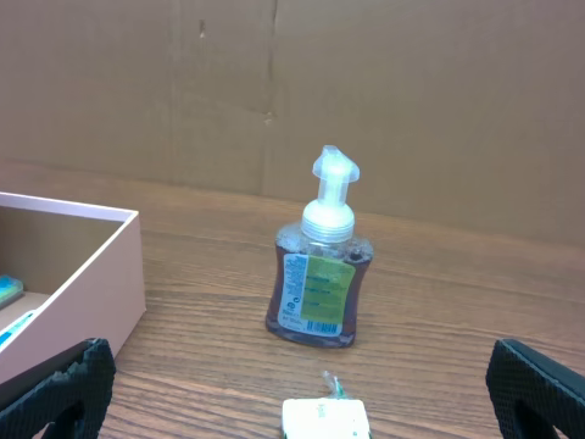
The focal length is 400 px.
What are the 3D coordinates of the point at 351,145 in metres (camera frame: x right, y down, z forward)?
(0.088, -0.110, 0.587)

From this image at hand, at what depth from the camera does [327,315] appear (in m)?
0.339

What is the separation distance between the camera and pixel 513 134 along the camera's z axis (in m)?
0.553

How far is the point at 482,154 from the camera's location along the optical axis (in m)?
0.570

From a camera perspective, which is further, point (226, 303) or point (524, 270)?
point (524, 270)

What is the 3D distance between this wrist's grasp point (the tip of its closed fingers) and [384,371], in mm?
273

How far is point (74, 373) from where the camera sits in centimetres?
8.2

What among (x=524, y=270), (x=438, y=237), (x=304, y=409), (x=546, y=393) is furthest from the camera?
(x=438, y=237)

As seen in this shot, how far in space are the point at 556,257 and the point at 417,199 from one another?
21.2 centimetres

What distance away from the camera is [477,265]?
51.9 centimetres

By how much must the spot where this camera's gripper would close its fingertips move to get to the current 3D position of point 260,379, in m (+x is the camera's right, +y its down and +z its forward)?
(-0.026, 0.094, 0.221)

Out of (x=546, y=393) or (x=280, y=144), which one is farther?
(x=280, y=144)

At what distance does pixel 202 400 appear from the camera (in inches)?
11.54

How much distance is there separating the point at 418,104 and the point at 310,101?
0.152m

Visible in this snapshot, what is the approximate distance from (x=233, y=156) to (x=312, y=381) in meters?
0.388

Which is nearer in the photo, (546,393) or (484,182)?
(546,393)

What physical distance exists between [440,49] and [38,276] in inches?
21.02

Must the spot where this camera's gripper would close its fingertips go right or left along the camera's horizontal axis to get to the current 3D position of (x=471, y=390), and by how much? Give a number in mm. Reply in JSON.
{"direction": "right", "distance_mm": 149}

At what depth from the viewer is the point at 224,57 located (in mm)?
551

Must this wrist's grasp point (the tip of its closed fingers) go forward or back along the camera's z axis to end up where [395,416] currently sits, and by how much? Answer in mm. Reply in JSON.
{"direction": "forward", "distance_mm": 203}

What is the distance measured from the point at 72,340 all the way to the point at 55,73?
50.3cm

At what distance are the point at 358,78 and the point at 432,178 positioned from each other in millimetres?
185

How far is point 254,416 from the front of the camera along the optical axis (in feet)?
0.939

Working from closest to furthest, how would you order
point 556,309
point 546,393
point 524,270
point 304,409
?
1. point 546,393
2. point 304,409
3. point 556,309
4. point 524,270

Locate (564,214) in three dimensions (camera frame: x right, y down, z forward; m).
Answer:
(0.415, -0.008, 0.595)

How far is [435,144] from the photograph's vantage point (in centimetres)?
57.2

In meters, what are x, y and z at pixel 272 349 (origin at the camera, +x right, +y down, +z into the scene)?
(-0.018, 0.113, 0.346)
